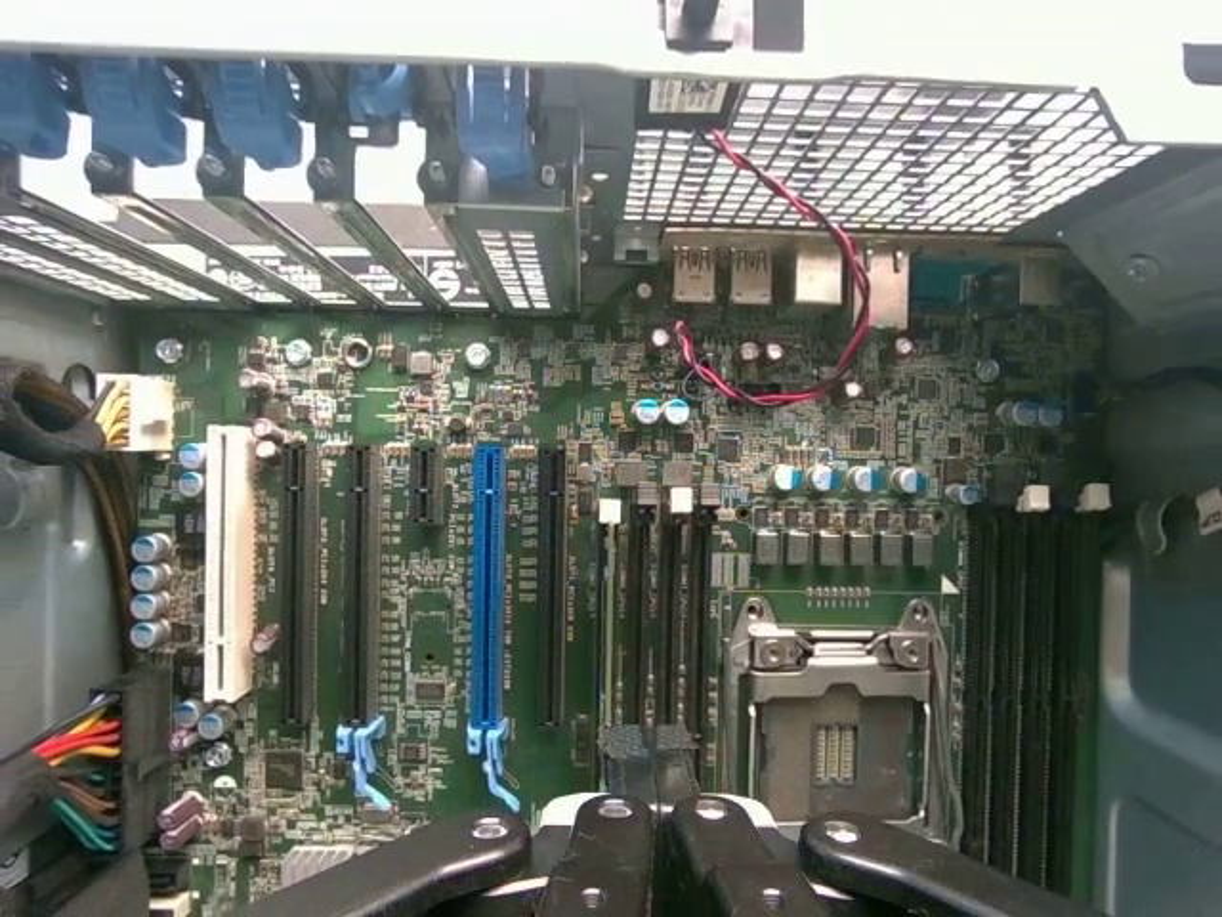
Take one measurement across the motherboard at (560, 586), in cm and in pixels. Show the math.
Real size ≈ 27.5 cm
Endpoints: (144, 616), (969, 558)
Size in pixels = √((969 - 144)² + (616 - 558)²) = 827 px
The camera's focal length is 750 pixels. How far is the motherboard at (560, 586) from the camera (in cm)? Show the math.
Distance = focal length · real size / size in pixels = 750 · 27.5 / 827 = 24.9 cm
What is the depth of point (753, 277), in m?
0.238
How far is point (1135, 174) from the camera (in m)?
0.171
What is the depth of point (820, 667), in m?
0.248
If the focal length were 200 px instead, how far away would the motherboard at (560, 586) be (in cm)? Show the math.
Distance = focal length · real size / size in pixels = 200 · 27.5 / 827 = 6.7 cm
